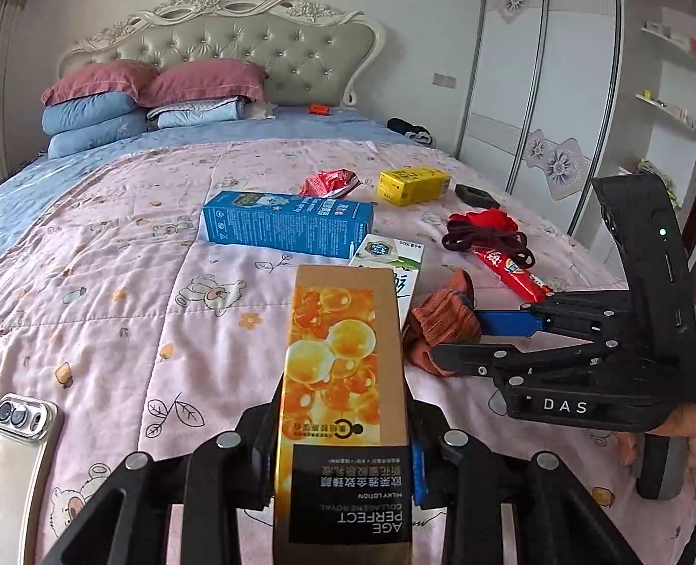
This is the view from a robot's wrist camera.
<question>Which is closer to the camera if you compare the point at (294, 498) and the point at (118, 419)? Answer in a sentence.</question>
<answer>The point at (294, 498) is in front.</answer>
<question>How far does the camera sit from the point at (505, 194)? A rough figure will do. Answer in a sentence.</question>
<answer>It's about 25 inches away.</answer>
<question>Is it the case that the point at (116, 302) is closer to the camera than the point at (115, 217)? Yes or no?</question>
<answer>Yes</answer>
